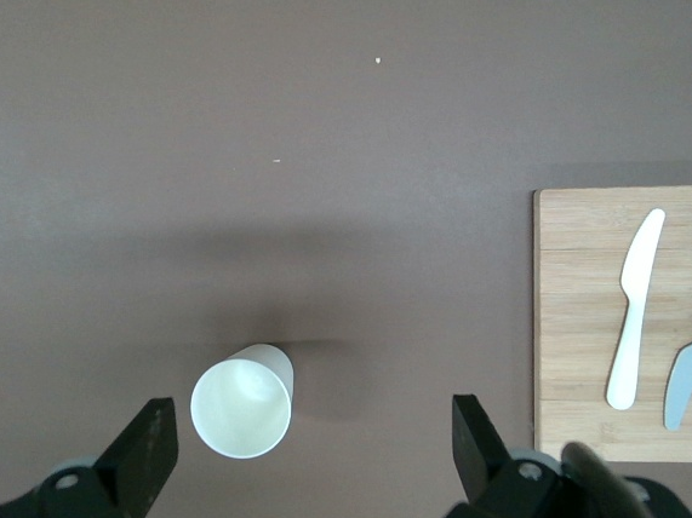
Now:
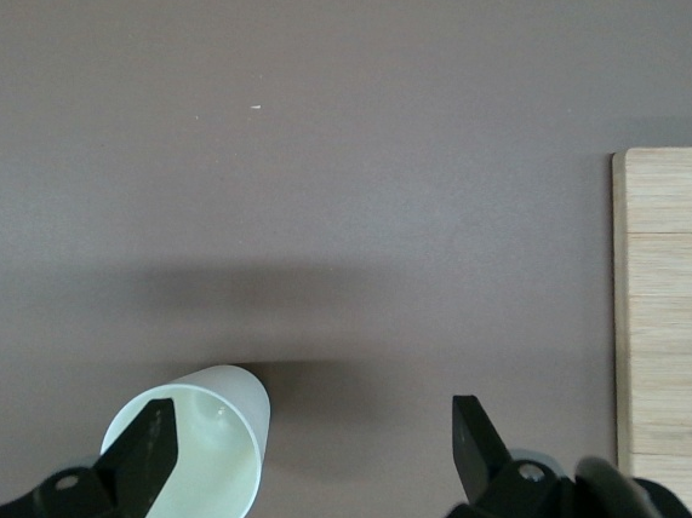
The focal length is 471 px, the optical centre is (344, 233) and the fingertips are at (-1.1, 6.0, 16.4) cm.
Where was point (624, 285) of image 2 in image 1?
[538, 285]
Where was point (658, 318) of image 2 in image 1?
[560, 309]
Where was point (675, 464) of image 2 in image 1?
[569, 405]
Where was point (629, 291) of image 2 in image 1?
[541, 290]
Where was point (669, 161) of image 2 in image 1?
[570, 198]
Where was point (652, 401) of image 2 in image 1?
[555, 364]
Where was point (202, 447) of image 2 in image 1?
[249, 397]
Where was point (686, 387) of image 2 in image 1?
[578, 355]
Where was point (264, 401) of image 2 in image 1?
[289, 366]
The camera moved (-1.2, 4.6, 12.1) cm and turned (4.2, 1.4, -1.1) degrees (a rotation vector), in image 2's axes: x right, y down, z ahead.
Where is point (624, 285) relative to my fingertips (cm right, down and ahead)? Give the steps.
In image 1: (538, 285)
Lens distortion: small
Without the rotation = (538, 285) rotated by (-4.2, -1.4, 1.1) degrees = (525, 323)
Parallax in x = 525 - 624 = -99 px
Pixels from centre = 525 - 344 = 181 px
Depth = (focal length · move right - pixels from centre · move ahead) / parallax = (471 · (-1.2) - 181 · 12.1) / (-99) = (-565.2 - 2190.1) / (-99) = -2755.3 / (-99) = 27.8 cm
Right of the camera ≈ 16.7 cm
Down from the camera ≈ 3.1 cm
From the fingertips = (right, down, depth) - fingertips = (16.7, 3.1, 27.8) - (-1.1, 6.0, 16.4) = (17.8, -2.9, 11.4) cm
Between the fingers? no
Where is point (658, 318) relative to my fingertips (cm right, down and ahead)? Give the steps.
In image 1: (560, 309)
Lens distortion: small
Without the rotation = (560, 309) rotated by (-4.2, -1.4, 1.1) degrees = (547, 348)
Parallax in x = 547 - 658 = -111 px
Pixels from centre = 547 - 344 = 203 px
Depth = (focal length · move right - pixels from centre · move ahead) / parallax = (471 · (-1.2) - 203 · 12.1) / (-111) = (-565.2 - 2456.3) / (-111) = -3021.5 / (-111) = 27.2 cm
Right of the camera ≈ 18.4 cm
Down from the camera ≈ 5.0 cm
From the fingertips = (right, down, depth) - fingertips = (18.4, 5.0, 27.2) - (-1.1, 6.0, 16.4) = (19.5, -1.0, 10.8) cm
Between the fingers? no
